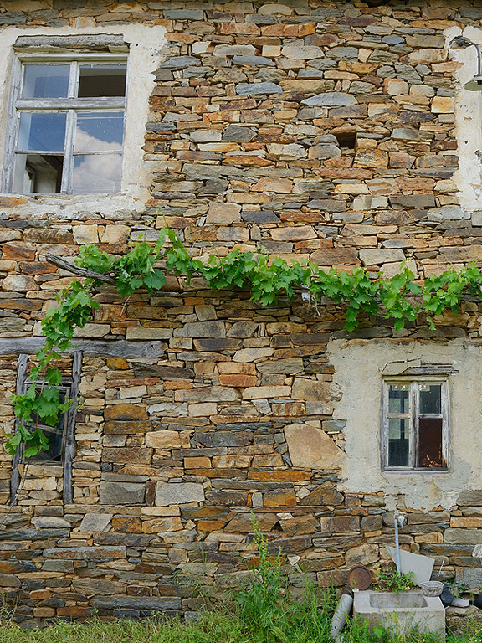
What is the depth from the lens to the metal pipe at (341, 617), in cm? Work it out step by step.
Opposite edges: (349, 594), (331, 638)
Physical span across the view ≈ 32.4 cm
Span in pixels = √((349 - 331)² + (638 - 594)²) = 48 px
Focal length ≈ 610 px
Distance = focal length × physical span / span in pixels = 610 × 32.4 / 48 = 411.8 cm
